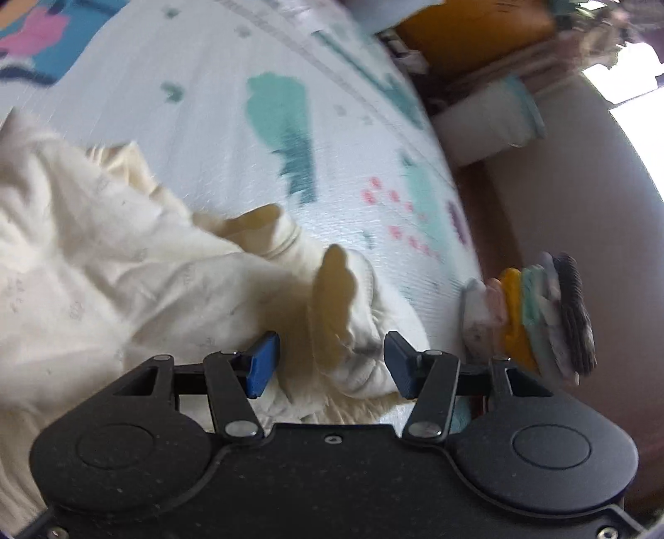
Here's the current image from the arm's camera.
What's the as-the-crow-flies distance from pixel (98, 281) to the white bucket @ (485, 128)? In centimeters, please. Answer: 138.6cm
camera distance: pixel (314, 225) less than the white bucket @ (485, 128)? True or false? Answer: true
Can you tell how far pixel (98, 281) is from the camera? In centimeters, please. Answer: 11.1cm
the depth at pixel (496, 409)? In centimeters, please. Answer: 6.3cm
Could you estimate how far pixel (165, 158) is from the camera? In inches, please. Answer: 7.7in
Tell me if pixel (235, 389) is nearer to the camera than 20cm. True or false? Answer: true
